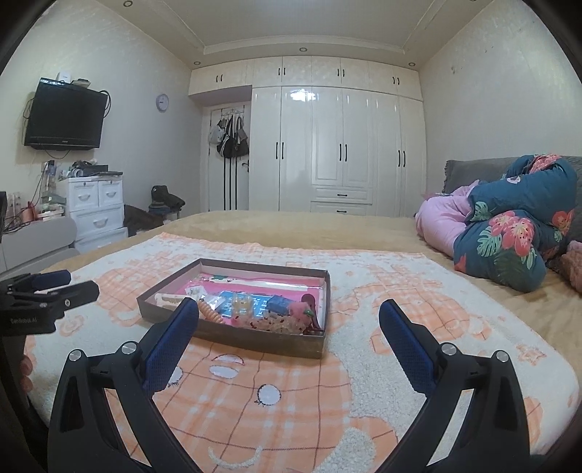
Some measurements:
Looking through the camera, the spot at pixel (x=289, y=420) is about 6 in away.
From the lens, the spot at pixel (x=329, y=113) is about 98 in away.
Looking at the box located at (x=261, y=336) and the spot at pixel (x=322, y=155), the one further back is the spot at pixel (x=322, y=155).
